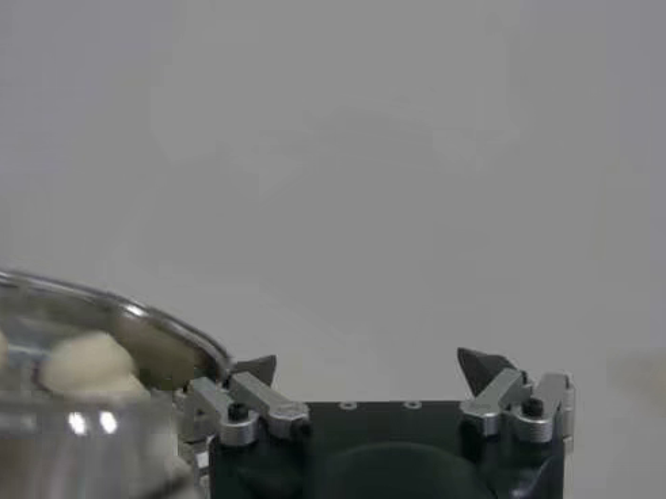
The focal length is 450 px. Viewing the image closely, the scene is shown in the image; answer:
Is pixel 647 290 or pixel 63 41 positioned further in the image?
pixel 63 41

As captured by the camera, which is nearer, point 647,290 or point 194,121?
point 647,290

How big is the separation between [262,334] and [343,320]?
0.12 m

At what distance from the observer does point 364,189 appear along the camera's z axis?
63.6 centimetres

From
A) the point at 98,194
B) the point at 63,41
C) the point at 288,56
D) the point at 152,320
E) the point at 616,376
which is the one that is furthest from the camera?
the point at 63,41

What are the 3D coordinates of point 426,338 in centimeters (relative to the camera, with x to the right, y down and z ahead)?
(12.1, 11.4, 56.9)

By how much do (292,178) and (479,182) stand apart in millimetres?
271

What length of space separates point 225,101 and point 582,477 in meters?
0.73

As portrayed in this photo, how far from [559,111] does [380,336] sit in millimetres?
368

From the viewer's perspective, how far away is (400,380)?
1.877ft

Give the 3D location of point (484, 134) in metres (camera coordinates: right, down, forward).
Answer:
(0.205, -0.154, 0.596)

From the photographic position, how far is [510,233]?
55.5 centimetres

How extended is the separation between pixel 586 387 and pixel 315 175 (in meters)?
0.45

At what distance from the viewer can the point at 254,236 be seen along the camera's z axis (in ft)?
2.24

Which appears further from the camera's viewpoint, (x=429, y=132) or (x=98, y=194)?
(x=98, y=194)

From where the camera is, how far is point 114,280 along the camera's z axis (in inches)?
29.39

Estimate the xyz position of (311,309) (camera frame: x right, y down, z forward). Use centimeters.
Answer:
(-3.0, 8.6, 63.8)

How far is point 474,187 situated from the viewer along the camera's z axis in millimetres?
583

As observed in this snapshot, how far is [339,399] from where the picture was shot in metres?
0.59

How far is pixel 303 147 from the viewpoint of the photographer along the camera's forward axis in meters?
0.68

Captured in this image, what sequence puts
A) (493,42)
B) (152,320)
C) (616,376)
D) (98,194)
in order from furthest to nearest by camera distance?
(98,194)
(493,42)
(616,376)
(152,320)

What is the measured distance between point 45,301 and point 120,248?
1.036 ft

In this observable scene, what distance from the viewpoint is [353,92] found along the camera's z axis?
665 millimetres
